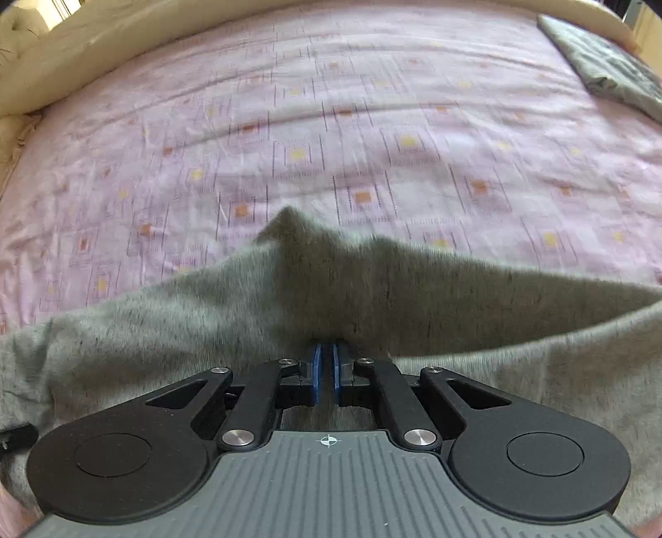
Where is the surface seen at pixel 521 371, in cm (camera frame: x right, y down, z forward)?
(9.4, 4.4, 12.7)

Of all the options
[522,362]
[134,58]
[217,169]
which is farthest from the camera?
[134,58]

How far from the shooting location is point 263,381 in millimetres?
85

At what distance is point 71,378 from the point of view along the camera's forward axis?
0.13 meters

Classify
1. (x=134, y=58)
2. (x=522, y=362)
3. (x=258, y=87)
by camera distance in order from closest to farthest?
(x=522, y=362), (x=258, y=87), (x=134, y=58)

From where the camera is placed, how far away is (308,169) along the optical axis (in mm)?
206

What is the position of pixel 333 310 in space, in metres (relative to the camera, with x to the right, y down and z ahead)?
(0.002, 0.013, 0.145)

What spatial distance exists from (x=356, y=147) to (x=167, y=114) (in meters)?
0.22

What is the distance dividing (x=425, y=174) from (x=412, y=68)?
147 millimetres

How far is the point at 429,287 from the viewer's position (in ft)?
0.47

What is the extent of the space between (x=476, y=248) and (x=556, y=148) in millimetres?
145

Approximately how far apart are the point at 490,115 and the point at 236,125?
220mm

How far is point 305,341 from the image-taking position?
0.471 feet

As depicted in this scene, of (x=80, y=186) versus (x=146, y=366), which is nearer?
(x=146, y=366)

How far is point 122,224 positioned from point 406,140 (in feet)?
0.77

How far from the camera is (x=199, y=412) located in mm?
66

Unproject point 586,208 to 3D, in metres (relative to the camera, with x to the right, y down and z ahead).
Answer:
(0.198, -0.056, 0.172)

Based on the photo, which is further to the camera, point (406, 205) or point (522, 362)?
point (406, 205)

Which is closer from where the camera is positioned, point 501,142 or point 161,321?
point 161,321

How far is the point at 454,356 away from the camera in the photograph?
0.13 meters

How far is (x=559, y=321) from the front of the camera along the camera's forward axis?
0.447ft

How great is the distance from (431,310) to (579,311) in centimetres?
9.6

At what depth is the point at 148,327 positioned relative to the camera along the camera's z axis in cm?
13.8
